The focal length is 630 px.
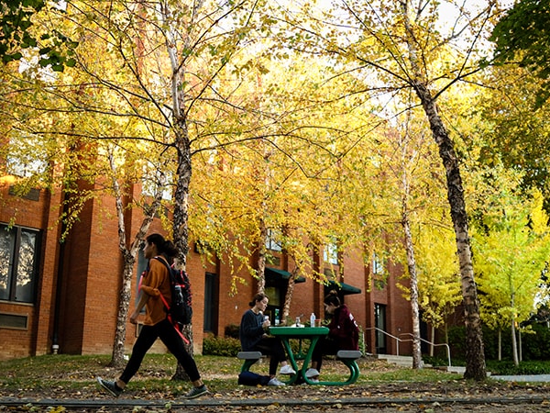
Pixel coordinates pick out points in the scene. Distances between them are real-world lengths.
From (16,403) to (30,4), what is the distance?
4.20m

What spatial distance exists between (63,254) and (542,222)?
1731 cm

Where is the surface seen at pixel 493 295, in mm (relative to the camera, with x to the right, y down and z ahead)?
(8590, 3512, 24631)

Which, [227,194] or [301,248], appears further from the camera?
[301,248]

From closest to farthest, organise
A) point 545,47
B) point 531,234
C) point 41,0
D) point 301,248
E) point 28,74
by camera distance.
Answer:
point 41,0 → point 545,47 → point 28,74 → point 301,248 → point 531,234

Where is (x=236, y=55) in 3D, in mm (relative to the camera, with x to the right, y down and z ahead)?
(-959, -3718, 15595)

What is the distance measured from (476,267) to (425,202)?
513 cm

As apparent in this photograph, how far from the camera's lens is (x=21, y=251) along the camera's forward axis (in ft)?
63.5

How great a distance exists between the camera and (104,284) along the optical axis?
787 inches

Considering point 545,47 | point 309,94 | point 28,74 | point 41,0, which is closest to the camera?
point 41,0

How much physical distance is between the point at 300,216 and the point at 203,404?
12.6 m

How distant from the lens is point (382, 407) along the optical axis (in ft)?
22.3

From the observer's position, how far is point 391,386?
912cm

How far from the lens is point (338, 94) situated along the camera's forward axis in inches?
536

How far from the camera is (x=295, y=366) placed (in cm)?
981

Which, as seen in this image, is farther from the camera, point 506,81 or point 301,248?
point 301,248

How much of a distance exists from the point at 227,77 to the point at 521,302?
1356cm

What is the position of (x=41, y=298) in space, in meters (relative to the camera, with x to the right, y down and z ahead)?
(-7.09, 2.80, 19.35)

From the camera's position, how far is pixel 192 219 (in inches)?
624

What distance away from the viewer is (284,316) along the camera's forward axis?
20.3 m

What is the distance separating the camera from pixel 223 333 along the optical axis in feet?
79.6

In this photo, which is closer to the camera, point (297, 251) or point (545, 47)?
point (545, 47)

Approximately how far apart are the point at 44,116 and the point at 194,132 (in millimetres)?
3642
